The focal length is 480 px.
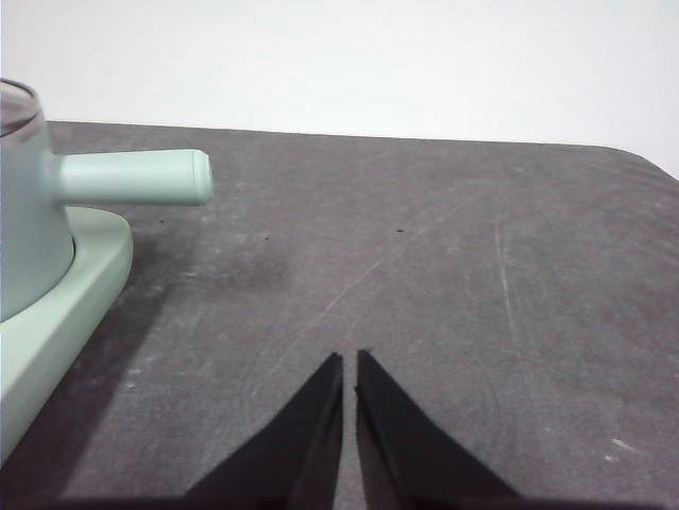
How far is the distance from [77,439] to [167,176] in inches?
5.64

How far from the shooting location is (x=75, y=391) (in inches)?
10.76

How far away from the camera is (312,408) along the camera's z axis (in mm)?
91

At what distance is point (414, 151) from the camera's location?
0.66 meters

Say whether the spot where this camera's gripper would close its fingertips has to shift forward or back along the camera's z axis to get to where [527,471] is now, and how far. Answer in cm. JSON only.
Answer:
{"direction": "forward", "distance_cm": 12.2}

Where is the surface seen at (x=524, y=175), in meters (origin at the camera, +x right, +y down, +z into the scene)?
(0.222, -0.098, 0.603)

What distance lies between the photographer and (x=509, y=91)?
26.63 inches

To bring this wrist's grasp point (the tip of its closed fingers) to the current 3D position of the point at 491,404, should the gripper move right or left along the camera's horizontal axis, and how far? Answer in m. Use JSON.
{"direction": "right", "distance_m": 0.083}

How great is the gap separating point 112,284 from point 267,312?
102 mm

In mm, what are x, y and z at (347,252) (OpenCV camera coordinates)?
(0, -1, 420)

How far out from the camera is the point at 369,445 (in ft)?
0.32

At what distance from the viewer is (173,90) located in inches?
26.77

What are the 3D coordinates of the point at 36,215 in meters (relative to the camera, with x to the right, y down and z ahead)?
(-0.159, -0.020, 0.246)

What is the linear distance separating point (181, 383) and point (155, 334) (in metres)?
0.05

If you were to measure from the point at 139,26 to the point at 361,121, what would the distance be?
0.32 metres

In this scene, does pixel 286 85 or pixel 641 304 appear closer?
pixel 641 304

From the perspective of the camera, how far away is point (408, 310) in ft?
1.16

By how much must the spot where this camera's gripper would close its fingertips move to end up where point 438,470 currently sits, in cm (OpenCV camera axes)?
(1.3, 0.3, -5.2)

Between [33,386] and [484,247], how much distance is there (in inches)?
14.04

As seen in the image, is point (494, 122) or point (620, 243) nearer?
point (620, 243)

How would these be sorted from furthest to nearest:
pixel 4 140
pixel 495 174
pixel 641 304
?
1. pixel 495 174
2. pixel 641 304
3. pixel 4 140

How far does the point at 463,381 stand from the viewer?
29.6 cm

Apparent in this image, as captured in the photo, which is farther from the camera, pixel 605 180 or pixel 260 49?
pixel 260 49

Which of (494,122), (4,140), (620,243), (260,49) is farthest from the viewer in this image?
(494,122)

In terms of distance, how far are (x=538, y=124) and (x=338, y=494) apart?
625mm

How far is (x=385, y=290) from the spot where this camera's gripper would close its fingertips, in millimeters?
252

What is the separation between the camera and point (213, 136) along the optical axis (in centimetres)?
66.9
